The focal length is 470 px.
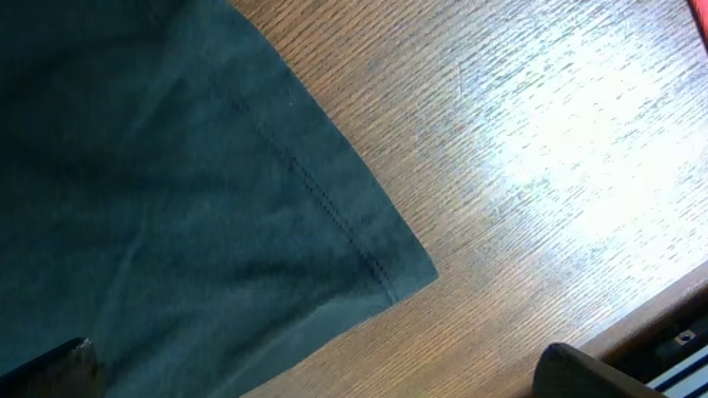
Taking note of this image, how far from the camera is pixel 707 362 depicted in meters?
0.252

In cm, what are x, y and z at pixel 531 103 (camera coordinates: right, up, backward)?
(7.3, 3.9, -19.7)

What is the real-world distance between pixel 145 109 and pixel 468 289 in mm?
164

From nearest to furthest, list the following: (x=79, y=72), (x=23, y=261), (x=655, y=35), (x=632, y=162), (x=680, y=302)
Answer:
1. (x=79, y=72)
2. (x=23, y=261)
3. (x=655, y=35)
4. (x=632, y=162)
5. (x=680, y=302)

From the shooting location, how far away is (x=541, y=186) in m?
0.214

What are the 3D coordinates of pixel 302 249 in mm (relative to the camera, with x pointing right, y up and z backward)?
(-22, -22, -198)

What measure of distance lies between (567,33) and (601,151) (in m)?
0.056

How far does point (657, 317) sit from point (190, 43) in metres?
0.269

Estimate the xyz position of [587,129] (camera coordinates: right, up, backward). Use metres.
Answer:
(0.100, 0.030, -0.207)

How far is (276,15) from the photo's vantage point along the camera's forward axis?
0.163 m

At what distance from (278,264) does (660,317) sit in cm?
20.9

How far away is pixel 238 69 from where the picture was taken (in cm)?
16.6

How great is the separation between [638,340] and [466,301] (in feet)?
0.359

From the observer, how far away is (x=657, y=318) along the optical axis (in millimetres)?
261

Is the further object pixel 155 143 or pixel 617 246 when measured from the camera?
pixel 617 246

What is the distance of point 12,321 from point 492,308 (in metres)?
0.218

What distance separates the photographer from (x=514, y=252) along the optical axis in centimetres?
22.5

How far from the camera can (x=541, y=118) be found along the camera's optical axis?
0.657ft

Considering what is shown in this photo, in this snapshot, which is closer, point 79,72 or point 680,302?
point 79,72

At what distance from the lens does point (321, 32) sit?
0.168m

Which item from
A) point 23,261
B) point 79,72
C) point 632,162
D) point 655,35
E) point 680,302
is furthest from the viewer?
point 680,302

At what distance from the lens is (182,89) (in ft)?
0.537
